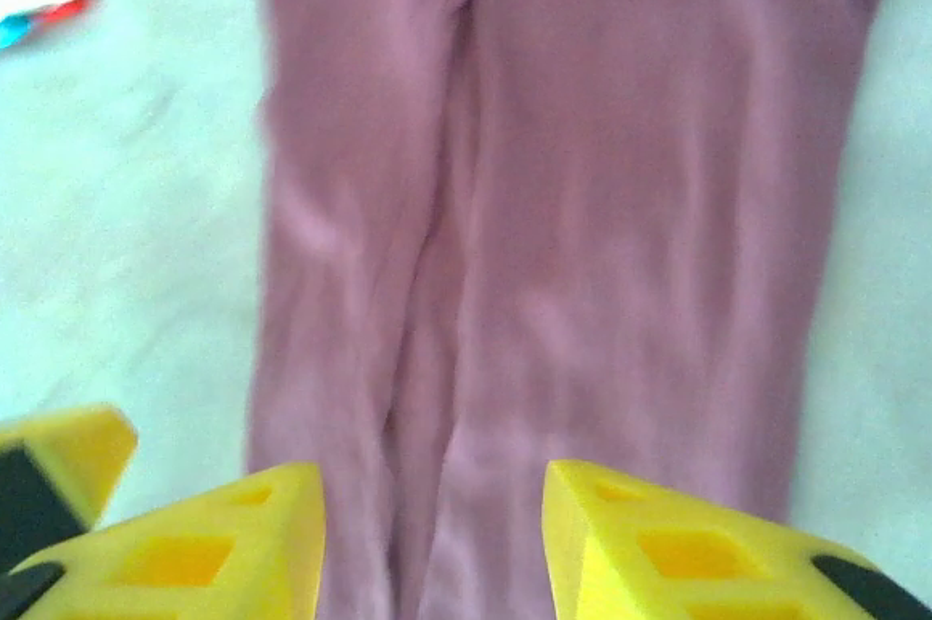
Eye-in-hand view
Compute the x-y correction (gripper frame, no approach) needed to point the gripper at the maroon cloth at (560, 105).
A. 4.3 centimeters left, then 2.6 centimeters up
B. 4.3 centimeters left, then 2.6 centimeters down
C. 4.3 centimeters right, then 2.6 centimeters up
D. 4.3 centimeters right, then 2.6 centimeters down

C

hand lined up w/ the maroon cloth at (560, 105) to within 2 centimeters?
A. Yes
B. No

B

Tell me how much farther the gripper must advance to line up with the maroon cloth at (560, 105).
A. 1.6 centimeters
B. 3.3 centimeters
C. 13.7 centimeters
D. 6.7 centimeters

C

